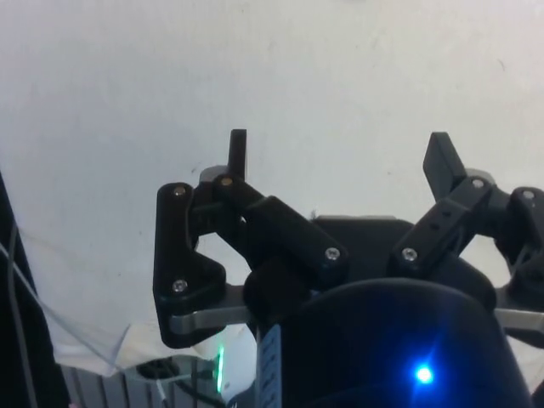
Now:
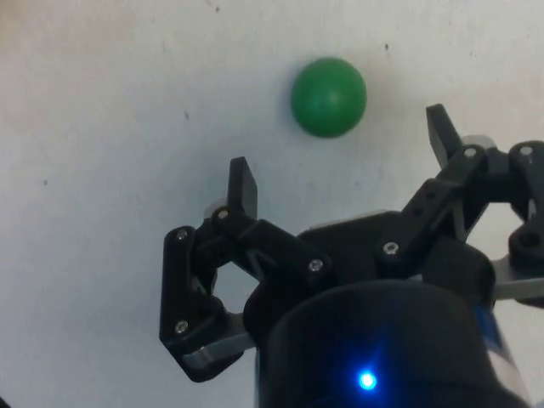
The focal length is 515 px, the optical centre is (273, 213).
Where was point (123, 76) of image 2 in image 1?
out of view
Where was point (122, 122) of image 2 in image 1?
out of view
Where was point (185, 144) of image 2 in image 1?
out of view
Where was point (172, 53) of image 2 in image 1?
out of view
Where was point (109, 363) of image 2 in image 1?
[109, 144]
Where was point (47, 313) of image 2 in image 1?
[81, 79]
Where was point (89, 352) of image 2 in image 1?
[98, 128]
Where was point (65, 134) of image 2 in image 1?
out of view
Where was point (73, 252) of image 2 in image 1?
[131, 30]
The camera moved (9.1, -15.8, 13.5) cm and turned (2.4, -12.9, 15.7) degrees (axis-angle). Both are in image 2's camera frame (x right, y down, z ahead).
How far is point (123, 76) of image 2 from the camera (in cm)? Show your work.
Match in image 1: out of view, so can't triangulate
Estimated depth ~ 30.8 cm
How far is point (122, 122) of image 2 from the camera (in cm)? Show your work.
Match in image 1: out of view, so can't triangulate
Estimated depth ~ 32.8 cm
